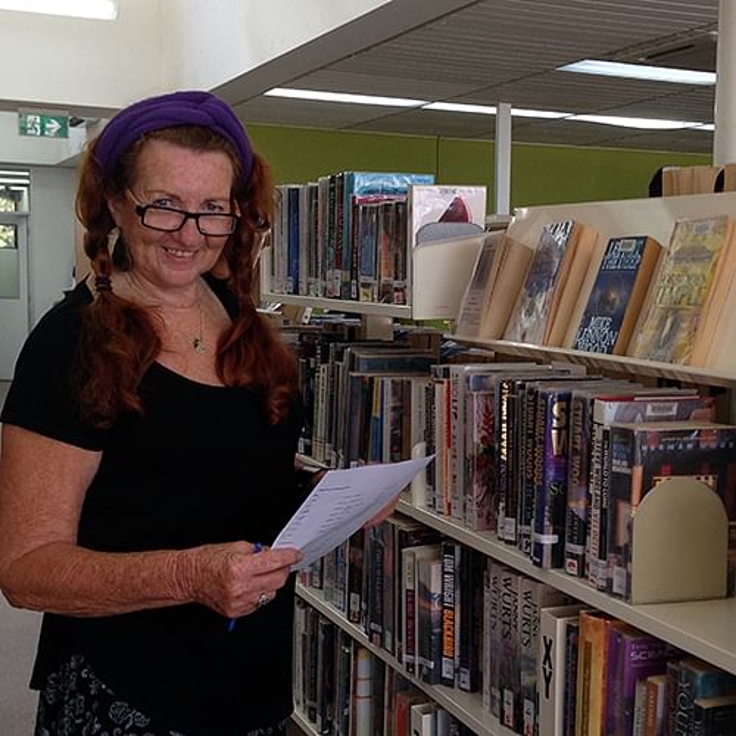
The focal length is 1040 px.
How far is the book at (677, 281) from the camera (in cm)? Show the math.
Edge pixels: (718, 215), (667, 363)
Actual size: about 24.7 cm
Size in the image = sqrt((718 - 667)^2 + (363 - 215)^2) = 157 px
Depth = focal length * actual size / size in the image = 1040 * 24.7 / 157 = 163.6 cm
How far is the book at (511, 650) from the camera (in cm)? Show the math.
Edge pixels: (510, 572), (509, 728)
Actual size: about 29.1 cm
Size in the image = sqrt((510 - 509)^2 + (728 - 572)^2) = 156 px
Depth = focal length * actual size / size in the image = 1040 * 29.1 / 156 = 194.0 cm
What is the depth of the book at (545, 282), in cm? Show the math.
Edge pixels: (573, 220), (531, 345)
Actual size: about 24.7 cm
Size in the image = sqrt((573 - 531)^2 + (345 - 220)^2) = 132 px
Depth = focal length * actual size / size in the image = 1040 * 24.7 / 132 = 194.6 cm
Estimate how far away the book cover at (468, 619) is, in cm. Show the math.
Edge pixels: (471, 549), (466, 691)
Actual size: about 29.0 cm
Size in the image = sqrt((471 - 466)^2 + (691 - 549)^2) = 142 px
Depth = focal length * actual size / size in the image = 1040 * 29.0 / 142 = 212.4 cm
